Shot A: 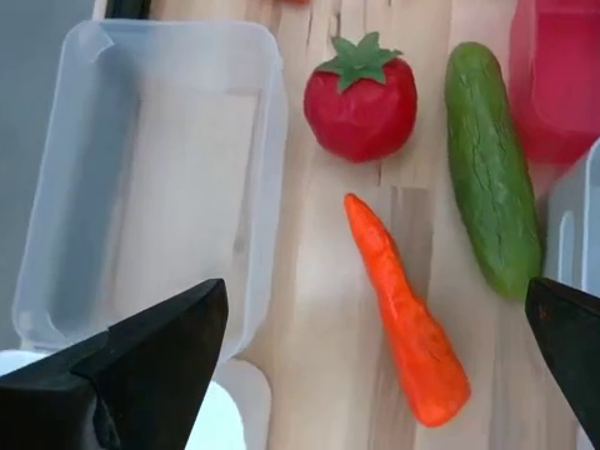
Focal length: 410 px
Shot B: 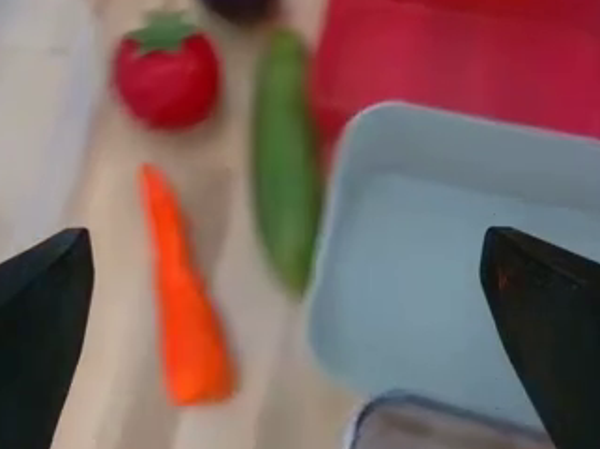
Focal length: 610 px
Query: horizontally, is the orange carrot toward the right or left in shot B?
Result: Left
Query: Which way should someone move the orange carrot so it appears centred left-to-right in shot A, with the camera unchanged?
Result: Left
